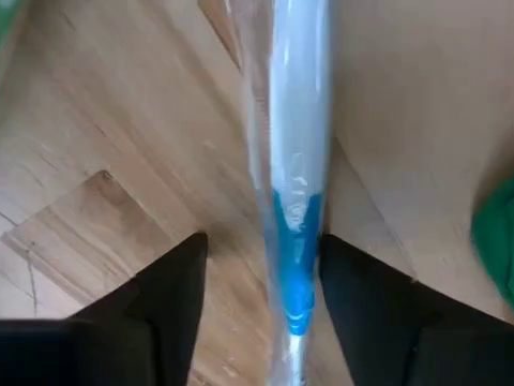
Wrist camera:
Measure the sideways offset of the blue-handled toothbrush @ (295, 193) from the jaws. Report lengths in mm.

right by 7 millimeters

In the picture from the camera on the wrist, what's the up/down difference between the blue-handled toothbrush @ (295, 193) and the gripper's direction line? Report lengths in mm.

up by 24 millimeters

